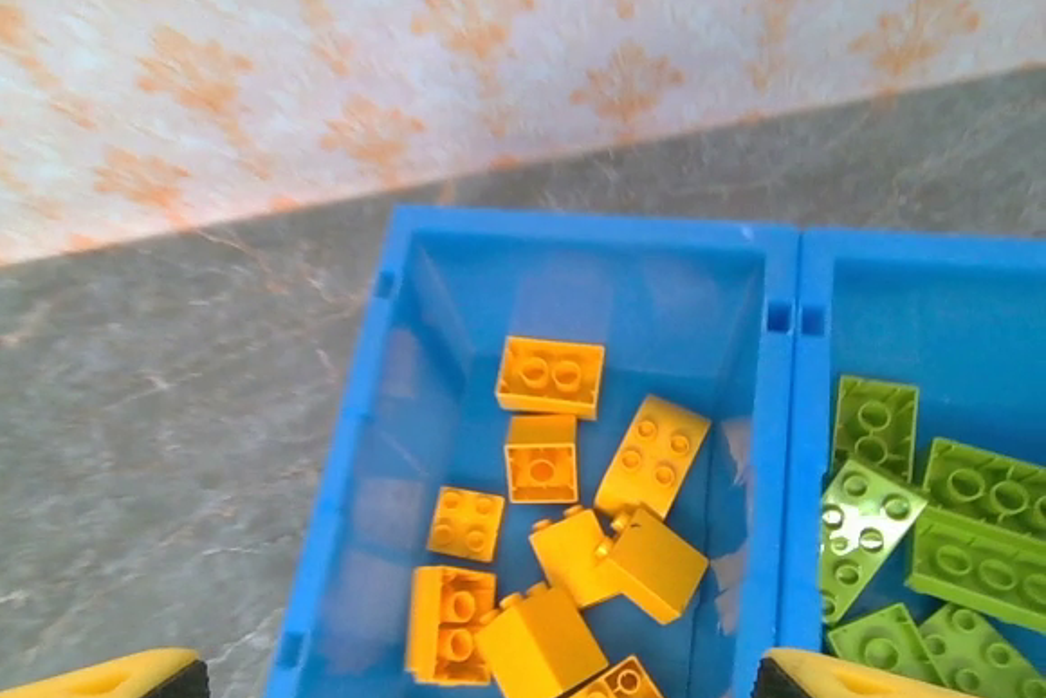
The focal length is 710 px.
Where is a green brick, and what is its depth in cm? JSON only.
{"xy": [980, 664], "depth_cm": 27.4}
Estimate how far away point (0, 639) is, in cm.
37.3
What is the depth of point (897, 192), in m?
0.366
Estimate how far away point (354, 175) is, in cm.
42.3
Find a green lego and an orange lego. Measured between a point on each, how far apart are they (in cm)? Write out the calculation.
Green lego: at (871, 511), depth ~ 27.1 cm
Orange lego: at (655, 457), depth ~ 32.0 cm
Gap across the image ~ 7.4 cm
Depth gap = 32.0 - 27.1 = 4.9 cm
Total distance = sqrt(gap across the image**2 + depth gap**2) = sqrt(7.4**2 + 4.9**2) = 8.9 cm
